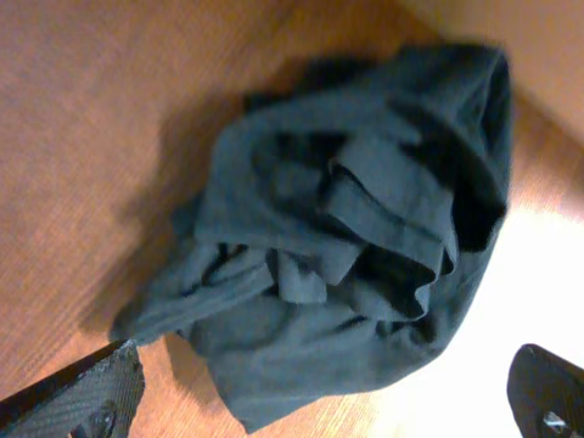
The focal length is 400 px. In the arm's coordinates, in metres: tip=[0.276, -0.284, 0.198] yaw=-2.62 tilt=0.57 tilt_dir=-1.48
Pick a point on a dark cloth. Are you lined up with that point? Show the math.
Dark cloth: pixel (313, 290)
Where the gripper would land: (260, 292)
Gap right in the picture ≈ 0.033 m
Gap up in the picture ≈ 0.002 m
Picture right, in the arm's axes = (cos(yaw), sin(yaw)) = (cos(-2.62), sin(-2.62)) = (-0.867, -0.498)
Picture up, in the arm's axes = (-sin(yaw), cos(yaw)) = (0.498, -0.867)
Move = gap right × picture right + gap up × picture up = 0.033 × (-0.867, -0.498) + 0.002 × (0.498, -0.867) = (-0.028, -0.018) m
Goal = tip + move = (0.276, -0.284) + (-0.028, -0.018) = (0.248, -0.302) m
Length of the move = √((-0.028)² + (-0.018)²) = 0.033 m
Lined up (within 0.02 m)? 0.033 ≥ 0.02, so no
